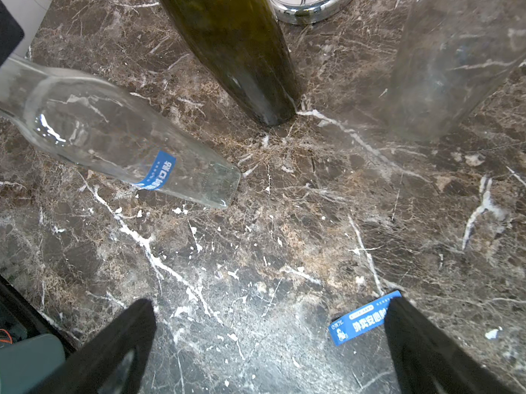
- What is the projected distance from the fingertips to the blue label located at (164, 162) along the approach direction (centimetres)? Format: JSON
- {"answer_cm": 12.0}
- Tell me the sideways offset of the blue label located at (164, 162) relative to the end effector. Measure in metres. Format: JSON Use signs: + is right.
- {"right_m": -0.086}
